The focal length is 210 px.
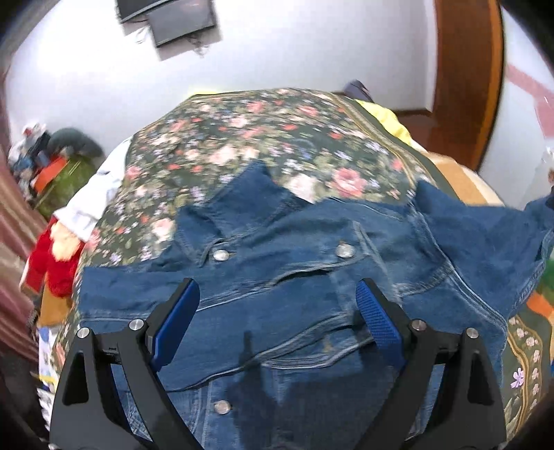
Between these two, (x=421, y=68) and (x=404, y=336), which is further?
(x=421, y=68)

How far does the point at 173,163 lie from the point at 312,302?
48.6 cm

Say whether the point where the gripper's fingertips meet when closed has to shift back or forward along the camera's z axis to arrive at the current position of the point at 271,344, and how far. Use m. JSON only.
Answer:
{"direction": "forward", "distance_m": 0.041}

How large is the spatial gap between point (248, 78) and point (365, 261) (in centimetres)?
145.6

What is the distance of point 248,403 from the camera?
14.7 centimetres

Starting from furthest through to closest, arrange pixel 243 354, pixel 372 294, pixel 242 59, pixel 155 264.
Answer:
pixel 242 59 > pixel 155 264 > pixel 243 354 > pixel 372 294

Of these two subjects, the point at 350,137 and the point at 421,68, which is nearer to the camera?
the point at 350,137

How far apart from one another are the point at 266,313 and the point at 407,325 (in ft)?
0.53

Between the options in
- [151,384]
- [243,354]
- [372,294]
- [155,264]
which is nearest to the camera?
[151,384]

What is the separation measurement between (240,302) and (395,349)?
0.19 m

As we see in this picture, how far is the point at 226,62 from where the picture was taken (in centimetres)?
106.3

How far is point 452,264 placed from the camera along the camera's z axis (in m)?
0.14

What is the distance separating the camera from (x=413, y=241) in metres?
0.18

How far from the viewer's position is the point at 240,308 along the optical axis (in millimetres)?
224

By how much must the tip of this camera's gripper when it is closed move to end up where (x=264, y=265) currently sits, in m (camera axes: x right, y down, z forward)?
(-0.016, 0.014, 0.112)

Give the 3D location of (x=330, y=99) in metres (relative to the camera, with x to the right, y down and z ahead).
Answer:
(0.154, -0.364, 0.537)

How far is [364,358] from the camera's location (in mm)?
130

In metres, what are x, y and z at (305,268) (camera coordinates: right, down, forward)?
(0.027, 0.044, 0.206)

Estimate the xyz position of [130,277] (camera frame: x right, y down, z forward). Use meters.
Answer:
(-0.224, 0.082, 0.259)

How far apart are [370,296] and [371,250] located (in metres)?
0.11

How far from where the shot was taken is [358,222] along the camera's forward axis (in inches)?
9.16

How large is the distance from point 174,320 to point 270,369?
0.14m

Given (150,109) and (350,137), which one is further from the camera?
(150,109)

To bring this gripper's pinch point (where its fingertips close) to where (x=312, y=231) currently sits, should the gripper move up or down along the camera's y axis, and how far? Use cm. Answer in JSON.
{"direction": "up", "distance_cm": 2.5}

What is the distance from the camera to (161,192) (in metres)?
0.39

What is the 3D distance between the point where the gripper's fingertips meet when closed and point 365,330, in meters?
0.09

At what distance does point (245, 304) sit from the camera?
0.739 ft
